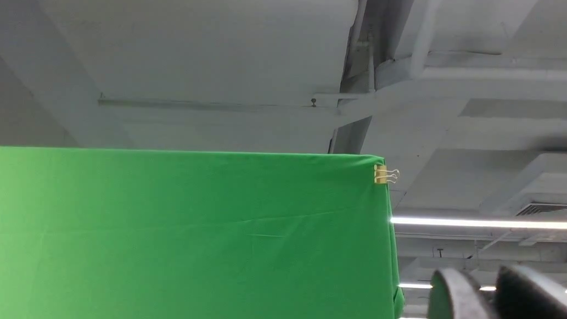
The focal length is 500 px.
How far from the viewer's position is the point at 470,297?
94 millimetres

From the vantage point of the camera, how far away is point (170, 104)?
7.527 ft

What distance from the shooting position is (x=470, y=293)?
9.5 centimetres

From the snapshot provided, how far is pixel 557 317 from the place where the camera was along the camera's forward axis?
0.281 ft

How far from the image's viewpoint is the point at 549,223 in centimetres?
312.4

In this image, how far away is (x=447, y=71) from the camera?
185.1 cm

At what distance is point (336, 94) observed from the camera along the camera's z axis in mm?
2059

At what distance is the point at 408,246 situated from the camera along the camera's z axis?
13.914ft

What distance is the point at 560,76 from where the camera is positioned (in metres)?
1.828

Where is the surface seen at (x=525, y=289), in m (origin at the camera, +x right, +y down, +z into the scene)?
(0.048, 0.025, 0.096)
